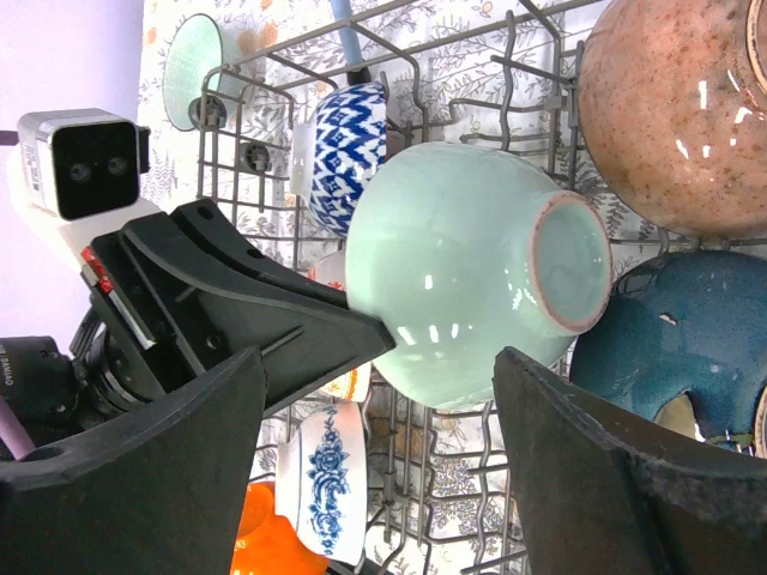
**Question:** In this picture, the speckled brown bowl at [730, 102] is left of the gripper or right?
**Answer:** Pretty sure it's right.

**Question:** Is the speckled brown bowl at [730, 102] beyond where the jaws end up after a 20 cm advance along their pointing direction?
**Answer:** No.

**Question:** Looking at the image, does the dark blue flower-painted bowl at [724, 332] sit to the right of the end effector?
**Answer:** Yes.

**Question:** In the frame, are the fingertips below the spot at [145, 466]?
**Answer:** No.

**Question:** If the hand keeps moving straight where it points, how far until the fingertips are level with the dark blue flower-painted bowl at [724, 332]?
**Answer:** 2.7 cm ahead.

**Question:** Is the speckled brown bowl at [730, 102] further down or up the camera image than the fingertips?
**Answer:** The speckled brown bowl at [730, 102] is further up in the camera image.

